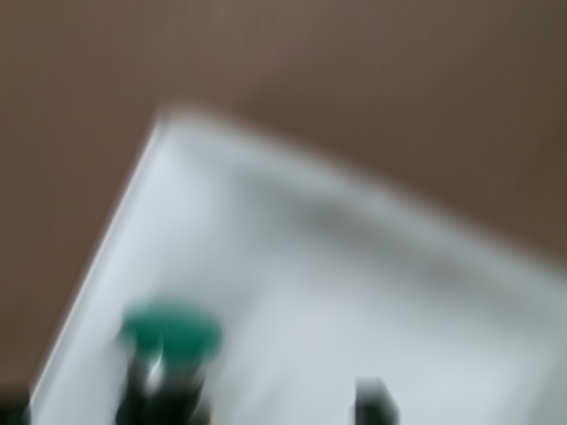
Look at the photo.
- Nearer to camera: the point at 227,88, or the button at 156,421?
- the button at 156,421
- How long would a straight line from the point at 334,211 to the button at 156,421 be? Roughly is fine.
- 0.14 meters
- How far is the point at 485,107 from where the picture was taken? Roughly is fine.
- 0.33 meters
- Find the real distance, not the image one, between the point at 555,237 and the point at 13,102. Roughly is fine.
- 0.32 meters
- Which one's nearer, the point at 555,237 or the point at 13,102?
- the point at 13,102
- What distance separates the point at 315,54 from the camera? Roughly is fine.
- 0.31 meters
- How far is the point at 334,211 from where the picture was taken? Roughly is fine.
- 0.31 meters
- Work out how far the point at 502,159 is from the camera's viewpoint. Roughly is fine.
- 0.33 meters
